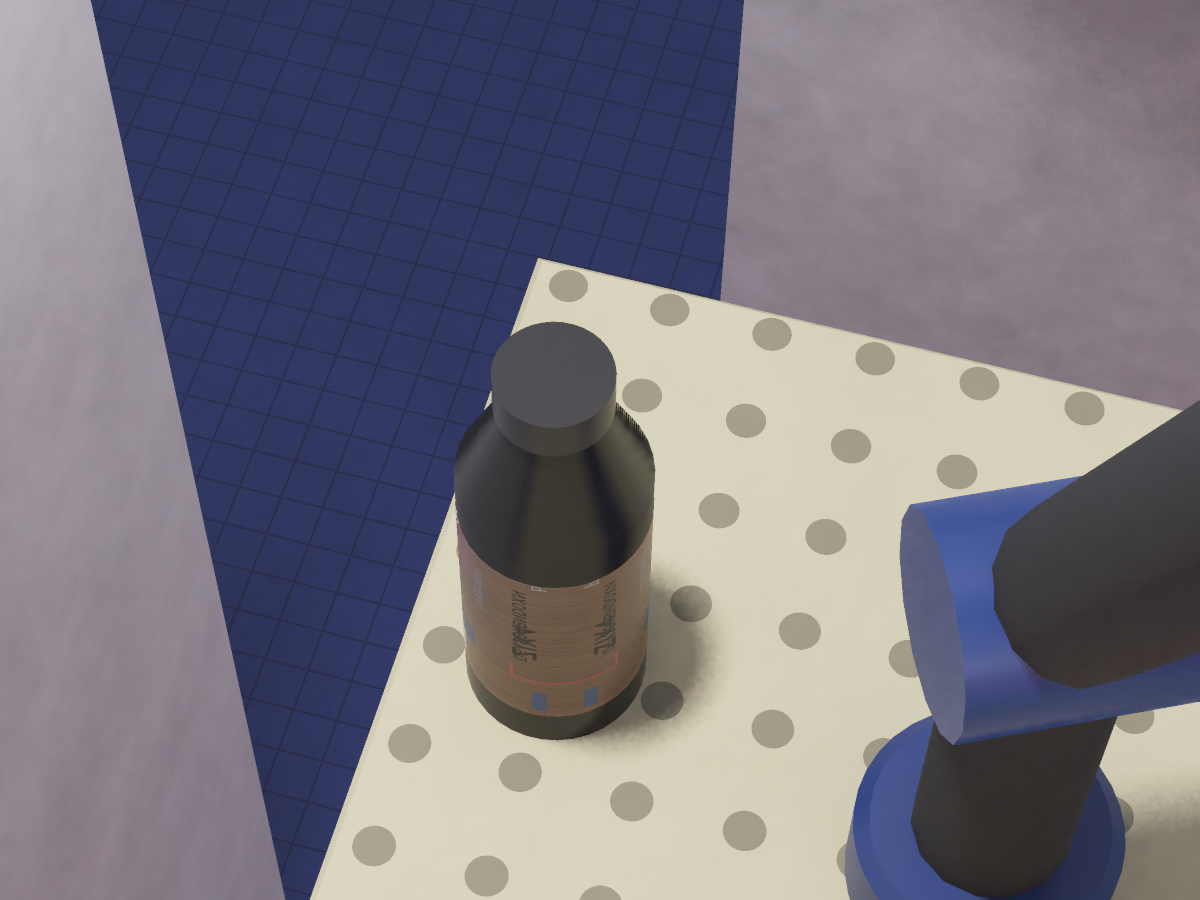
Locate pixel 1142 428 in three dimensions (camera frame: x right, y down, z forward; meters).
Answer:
(0.160, -0.006, 0.860)

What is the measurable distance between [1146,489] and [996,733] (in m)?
0.151

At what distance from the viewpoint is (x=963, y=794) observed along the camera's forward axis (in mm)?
704

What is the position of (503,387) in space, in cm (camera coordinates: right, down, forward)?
(-2.3, -1.5, 69.0)

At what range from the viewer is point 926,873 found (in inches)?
29.47

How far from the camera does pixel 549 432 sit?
686mm

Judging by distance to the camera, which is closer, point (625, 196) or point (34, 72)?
point (34, 72)

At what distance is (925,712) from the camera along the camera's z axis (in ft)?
2.661

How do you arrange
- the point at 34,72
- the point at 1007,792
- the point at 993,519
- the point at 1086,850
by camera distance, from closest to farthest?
the point at 993,519 → the point at 1007,792 → the point at 1086,850 → the point at 34,72

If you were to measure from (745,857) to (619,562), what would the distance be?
0.106m

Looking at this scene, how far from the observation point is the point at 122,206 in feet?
3.074

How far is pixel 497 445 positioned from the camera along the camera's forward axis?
0.707m

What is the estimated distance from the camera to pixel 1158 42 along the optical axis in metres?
1.270

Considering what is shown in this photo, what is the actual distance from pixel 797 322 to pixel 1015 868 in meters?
0.211

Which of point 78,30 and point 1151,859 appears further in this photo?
point 78,30

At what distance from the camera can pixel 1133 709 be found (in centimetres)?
64.7

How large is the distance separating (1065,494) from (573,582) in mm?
183
